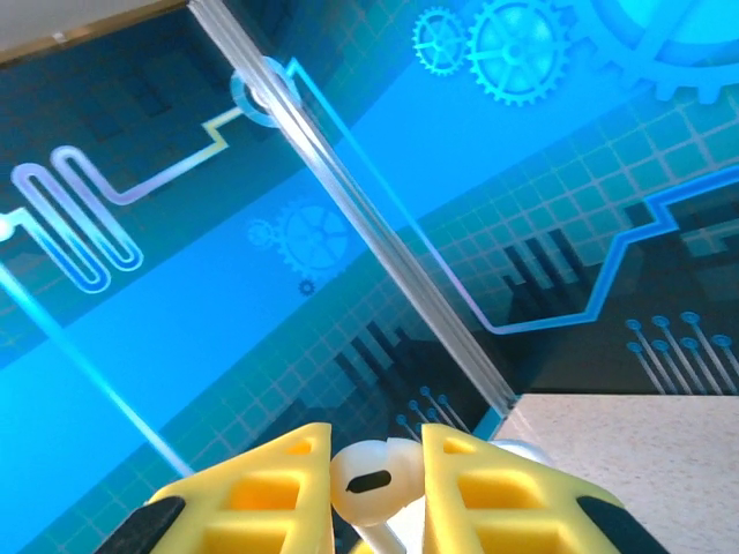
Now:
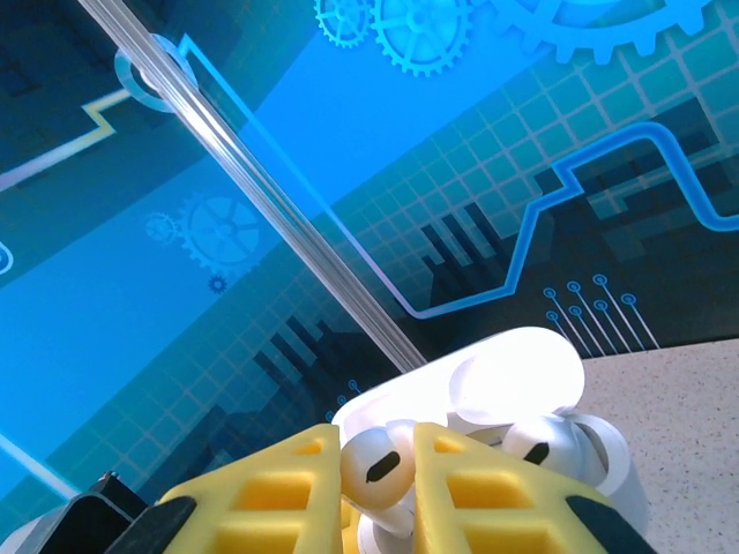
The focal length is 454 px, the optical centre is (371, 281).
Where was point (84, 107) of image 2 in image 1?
[204, 125]
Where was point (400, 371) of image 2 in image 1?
[472, 382]
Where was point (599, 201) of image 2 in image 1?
[694, 239]
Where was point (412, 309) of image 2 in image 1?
[489, 324]
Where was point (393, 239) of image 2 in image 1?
[474, 256]
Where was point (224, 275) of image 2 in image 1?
[313, 279]
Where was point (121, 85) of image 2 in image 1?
[235, 104]
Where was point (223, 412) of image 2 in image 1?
[303, 406]
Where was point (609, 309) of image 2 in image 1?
[698, 348]
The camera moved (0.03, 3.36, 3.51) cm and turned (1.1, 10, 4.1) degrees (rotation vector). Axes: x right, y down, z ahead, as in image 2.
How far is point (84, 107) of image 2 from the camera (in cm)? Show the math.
In image 1: (204, 125)
Lens distortion: small
Corrected for the turn = (204, 125) rotated by (-1.1, -10, -4.1) degrees = (97, 138)
Disparity in y = 138 - 107 = 31 px
Pixels from centre = 138 - 281 = -143 px
Depth = (focal length · move down - pixels from centre · move ahead) / disparity = (454 · 3.36 - (-143) · 3.51) / 31 = (1525.44 - (-501.93)) / 31 = 2027.37 / 31 = 65.4 cm
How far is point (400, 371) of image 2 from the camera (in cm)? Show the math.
In image 1: (472, 382)
Lens distortion: small
Corrected for the turn = (472, 382) rotated by (-1.1, -10, -4.1) degrees = (399, 384)
Disparity in y = 384 - 371 = 13 px
Pixels from centre = 384 - 281 = 103 px
Depth = (focal length · move down - pixels from centre · move ahead) / disparity = (454 · 3.36 - 103 · 3.51) / 13 = (1525.44 - 361.53) / 13 = 1163.91 / 13 = 89.5 cm
